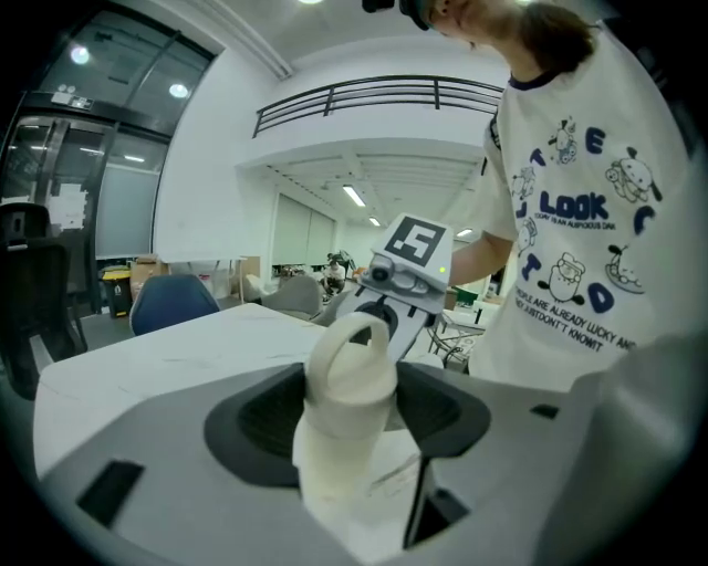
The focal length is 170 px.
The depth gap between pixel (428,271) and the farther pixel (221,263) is 2.13 m.
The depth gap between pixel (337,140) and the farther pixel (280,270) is 2.40 m.
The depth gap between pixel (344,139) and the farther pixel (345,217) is 4.20 m.
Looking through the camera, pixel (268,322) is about 0.49 m away.
